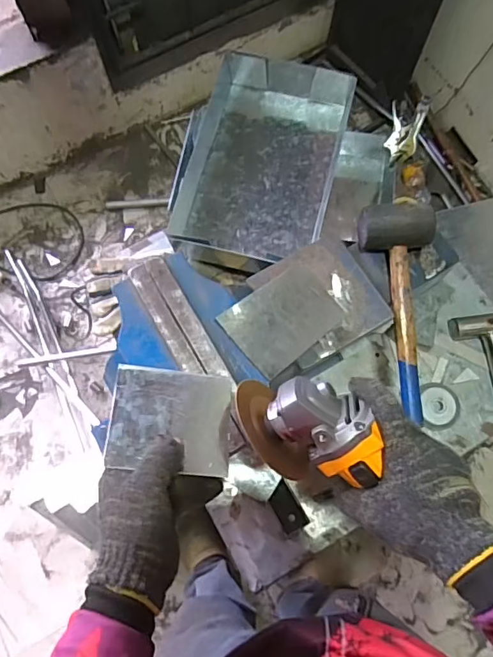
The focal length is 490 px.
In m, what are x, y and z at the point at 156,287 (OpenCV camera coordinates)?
(-0.109, -0.049, 0.593)

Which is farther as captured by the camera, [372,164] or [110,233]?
[110,233]

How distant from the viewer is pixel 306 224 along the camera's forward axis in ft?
2.73

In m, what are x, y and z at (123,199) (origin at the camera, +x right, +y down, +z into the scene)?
(-0.379, -0.397, 1.517)

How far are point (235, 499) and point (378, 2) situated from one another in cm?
138.0

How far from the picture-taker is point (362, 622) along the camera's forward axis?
489 mm

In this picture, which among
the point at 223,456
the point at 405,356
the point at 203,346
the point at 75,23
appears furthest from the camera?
the point at 75,23

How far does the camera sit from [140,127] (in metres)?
1.55

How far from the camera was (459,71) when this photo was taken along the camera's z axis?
54.56 inches

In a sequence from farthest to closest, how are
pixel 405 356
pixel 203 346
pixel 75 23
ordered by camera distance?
1. pixel 75 23
2. pixel 405 356
3. pixel 203 346

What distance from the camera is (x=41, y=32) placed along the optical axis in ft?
3.86

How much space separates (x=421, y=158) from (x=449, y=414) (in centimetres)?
104.1

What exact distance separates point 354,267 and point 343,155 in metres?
0.36

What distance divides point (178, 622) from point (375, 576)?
64.7 cm

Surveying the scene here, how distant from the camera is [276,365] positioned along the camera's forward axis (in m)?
0.59

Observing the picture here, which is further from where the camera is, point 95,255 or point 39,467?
point 95,255

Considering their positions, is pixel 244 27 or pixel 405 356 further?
pixel 244 27

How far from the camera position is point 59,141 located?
1.45 metres

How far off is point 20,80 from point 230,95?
2.129 feet

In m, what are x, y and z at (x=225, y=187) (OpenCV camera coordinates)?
(-0.036, -0.243, 0.846)

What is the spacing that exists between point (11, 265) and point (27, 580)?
84.8 centimetres

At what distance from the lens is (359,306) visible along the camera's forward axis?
26.54 inches

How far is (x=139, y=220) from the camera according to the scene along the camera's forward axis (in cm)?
150.5
